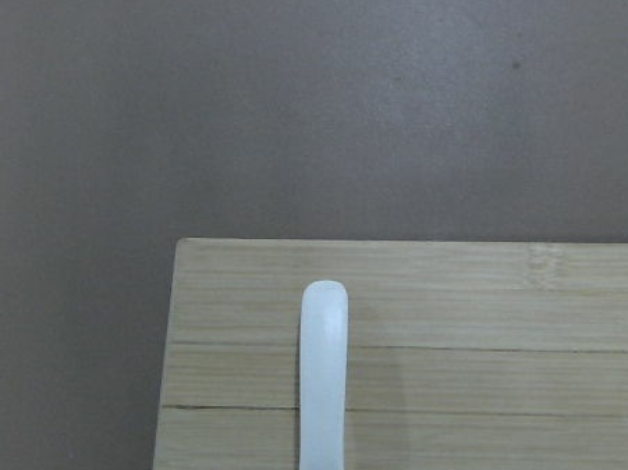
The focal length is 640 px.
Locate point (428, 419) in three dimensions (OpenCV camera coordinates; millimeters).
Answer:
(41, 66, 233)

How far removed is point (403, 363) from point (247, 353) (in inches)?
2.27

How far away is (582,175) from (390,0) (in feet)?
0.39

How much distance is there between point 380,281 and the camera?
0.25 m

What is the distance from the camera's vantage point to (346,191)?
27.4 centimetres

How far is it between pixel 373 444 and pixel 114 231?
13.7 centimetres

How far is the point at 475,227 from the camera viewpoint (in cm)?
26.7

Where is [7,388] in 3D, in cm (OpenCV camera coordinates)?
(-11.9, 6.0, 26.1)

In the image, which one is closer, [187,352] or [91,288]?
[187,352]

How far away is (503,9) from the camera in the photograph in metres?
0.29

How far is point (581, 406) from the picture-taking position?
230 mm

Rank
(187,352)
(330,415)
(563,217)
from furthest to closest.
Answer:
(563,217) → (187,352) → (330,415)

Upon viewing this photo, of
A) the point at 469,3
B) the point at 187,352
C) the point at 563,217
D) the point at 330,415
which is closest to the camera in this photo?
the point at 330,415

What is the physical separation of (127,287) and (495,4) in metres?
0.21

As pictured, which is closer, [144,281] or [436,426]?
[436,426]

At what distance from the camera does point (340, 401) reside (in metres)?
0.22

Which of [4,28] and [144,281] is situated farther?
[4,28]

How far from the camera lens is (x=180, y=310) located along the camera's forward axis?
0.25m

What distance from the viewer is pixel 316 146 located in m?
0.28

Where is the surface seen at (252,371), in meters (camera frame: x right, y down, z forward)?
(-0.022, 0.050, 0.241)

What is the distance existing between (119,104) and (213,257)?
0.09 metres

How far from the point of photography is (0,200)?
0.925ft
